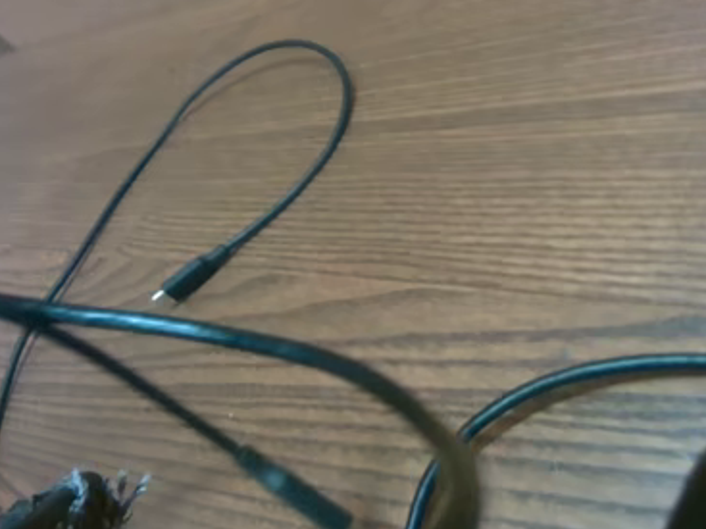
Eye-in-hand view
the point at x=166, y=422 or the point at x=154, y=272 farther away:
the point at x=154, y=272
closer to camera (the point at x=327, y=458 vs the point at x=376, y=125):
the point at x=327, y=458
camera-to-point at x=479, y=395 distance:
7.8 inches
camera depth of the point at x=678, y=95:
8.6 inches
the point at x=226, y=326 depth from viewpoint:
11.3 inches
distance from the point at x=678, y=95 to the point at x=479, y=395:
5.3 inches
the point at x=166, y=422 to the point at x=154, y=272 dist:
3.8 inches
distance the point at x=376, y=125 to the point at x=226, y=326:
4.7 inches
